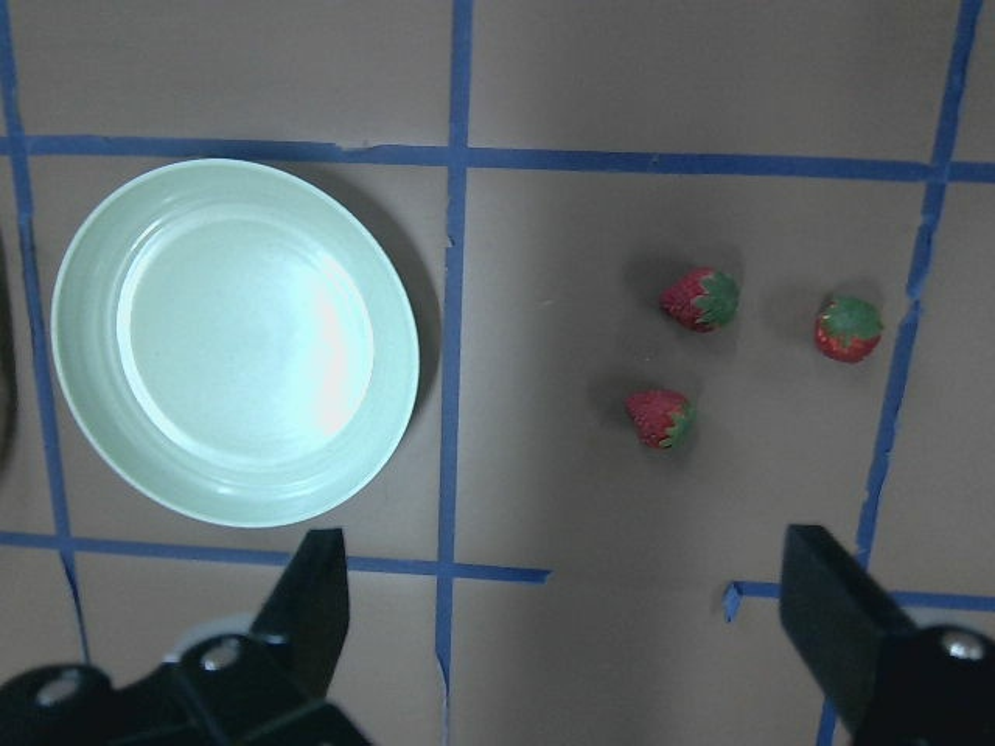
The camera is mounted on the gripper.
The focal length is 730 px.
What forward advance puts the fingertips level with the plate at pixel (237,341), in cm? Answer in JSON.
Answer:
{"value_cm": 23.9}
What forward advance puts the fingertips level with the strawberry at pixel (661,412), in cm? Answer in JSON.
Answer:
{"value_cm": 21.1}
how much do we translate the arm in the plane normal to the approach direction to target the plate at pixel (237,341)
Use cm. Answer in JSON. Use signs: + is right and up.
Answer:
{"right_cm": -16.5, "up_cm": 0.5}
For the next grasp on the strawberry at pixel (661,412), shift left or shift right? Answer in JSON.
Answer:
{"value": "right"}
